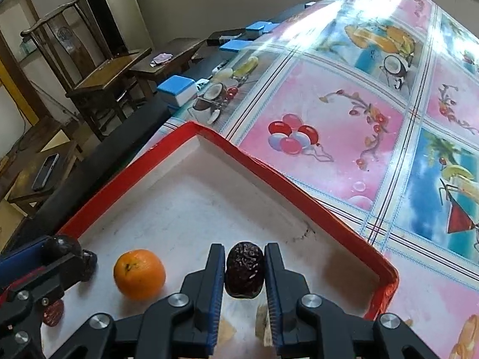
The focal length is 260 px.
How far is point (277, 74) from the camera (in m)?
0.25
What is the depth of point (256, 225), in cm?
18.4
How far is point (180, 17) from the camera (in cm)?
138.8
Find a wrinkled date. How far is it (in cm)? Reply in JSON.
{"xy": [244, 275], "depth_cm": 11.1}
